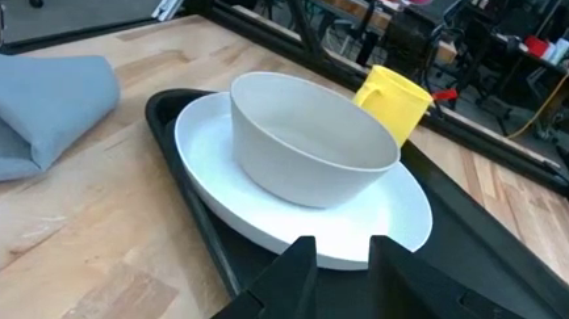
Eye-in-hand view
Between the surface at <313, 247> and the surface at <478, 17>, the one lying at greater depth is the surface at <478, 17>.
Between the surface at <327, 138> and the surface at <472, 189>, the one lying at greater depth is the surface at <472, 189>.
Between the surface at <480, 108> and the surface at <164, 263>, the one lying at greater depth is the surface at <480, 108>.
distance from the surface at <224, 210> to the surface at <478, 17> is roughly 370.0 cm
